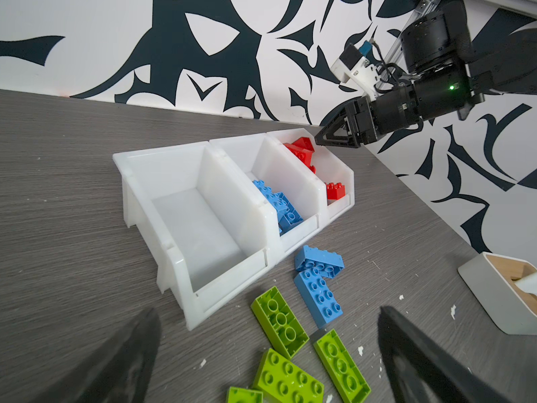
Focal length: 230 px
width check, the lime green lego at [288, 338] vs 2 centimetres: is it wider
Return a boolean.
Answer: True
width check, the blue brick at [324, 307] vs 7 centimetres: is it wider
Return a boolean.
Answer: False
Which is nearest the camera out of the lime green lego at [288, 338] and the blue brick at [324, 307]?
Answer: The lime green lego
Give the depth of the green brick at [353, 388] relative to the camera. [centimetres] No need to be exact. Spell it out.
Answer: Twenty-four centimetres
